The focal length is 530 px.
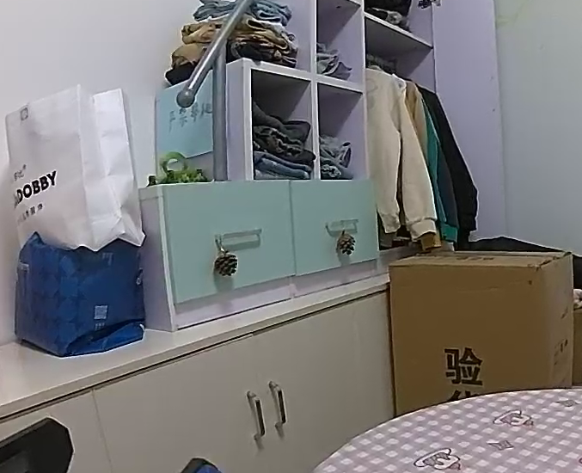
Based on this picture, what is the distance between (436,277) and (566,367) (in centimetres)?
46.7

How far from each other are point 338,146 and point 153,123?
560 millimetres

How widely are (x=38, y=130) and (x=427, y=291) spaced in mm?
1036

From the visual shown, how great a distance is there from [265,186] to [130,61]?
562 mm

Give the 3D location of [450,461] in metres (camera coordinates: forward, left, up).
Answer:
(0.533, -0.170, -0.250)

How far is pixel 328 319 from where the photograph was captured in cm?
128.4

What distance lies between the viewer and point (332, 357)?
1.292m

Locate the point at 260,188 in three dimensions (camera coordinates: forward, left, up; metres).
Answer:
(1.257, 0.075, 0.113)

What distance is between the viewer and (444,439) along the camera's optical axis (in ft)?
1.952

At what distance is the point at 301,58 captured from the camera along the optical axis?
144.7cm

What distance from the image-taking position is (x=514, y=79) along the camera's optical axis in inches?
73.15

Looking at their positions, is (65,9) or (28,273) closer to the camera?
(28,273)

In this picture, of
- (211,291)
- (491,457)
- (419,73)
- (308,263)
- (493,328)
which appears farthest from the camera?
(419,73)

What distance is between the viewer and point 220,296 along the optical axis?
1.170 metres

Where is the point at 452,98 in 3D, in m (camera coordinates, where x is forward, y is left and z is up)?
(1.946, -0.599, 0.548)

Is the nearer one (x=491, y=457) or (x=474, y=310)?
(x=491, y=457)

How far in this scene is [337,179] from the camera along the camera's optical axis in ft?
4.818

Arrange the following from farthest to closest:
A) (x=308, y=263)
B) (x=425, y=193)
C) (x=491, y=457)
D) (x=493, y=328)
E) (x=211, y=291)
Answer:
(x=425, y=193) > (x=308, y=263) > (x=493, y=328) > (x=211, y=291) > (x=491, y=457)

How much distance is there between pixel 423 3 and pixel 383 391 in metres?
1.527

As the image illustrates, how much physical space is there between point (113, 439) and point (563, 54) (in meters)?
1.893

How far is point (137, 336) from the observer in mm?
1045

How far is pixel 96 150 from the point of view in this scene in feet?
3.310

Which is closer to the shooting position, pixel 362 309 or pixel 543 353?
pixel 543 353
